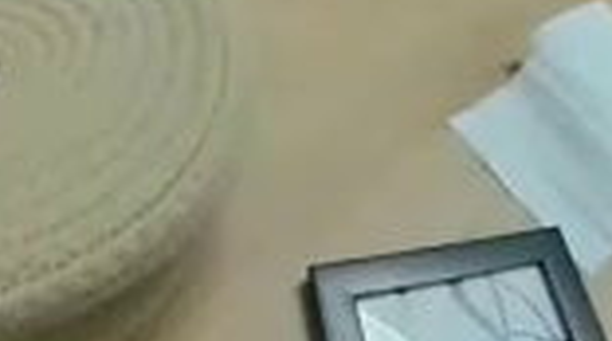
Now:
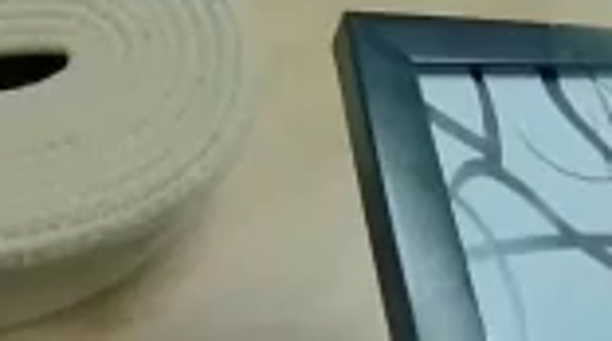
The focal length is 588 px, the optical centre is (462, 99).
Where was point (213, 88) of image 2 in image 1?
[190, 87]
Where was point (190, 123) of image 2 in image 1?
[157, 137]
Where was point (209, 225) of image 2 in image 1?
[206, 285]
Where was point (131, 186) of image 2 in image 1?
[72, 231]
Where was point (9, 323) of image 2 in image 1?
out of view
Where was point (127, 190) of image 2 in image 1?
[66, 238]
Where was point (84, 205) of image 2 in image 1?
[3, 265]
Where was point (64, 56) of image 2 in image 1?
out of view
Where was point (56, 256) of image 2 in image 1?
out of view
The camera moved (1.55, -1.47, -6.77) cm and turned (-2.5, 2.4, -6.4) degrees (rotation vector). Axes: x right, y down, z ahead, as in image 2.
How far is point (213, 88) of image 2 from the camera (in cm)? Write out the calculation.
Same point in image 1: (190, 87)
Lens distortion: too large to triangulate
Estimated depth ≈ 22.3 cm
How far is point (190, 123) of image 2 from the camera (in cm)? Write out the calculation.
Same point in image 1: (157, 137)
Lens distortion: too large to triangulate
Estimated depth ≈ 21.0 cm
